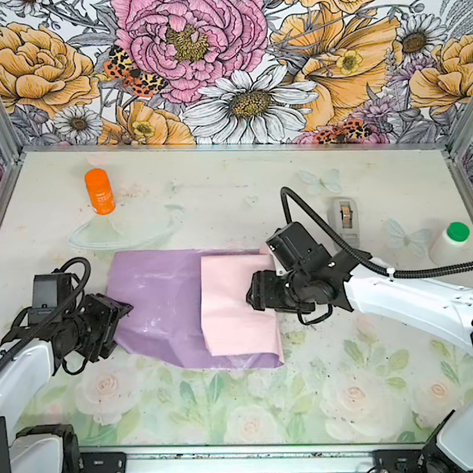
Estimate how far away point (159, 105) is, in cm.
119.1
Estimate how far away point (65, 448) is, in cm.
66.8
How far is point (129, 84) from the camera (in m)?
1.142
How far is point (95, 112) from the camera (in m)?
1.215
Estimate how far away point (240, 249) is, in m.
1.046
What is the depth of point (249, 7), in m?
0.999
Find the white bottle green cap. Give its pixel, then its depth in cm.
(457, 233), 94.3 cm
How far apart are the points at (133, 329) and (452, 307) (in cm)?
58.4
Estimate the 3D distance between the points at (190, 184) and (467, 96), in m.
0.732
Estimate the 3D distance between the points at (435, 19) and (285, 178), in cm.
48.7
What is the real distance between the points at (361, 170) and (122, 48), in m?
0.668
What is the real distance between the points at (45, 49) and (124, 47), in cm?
18.4
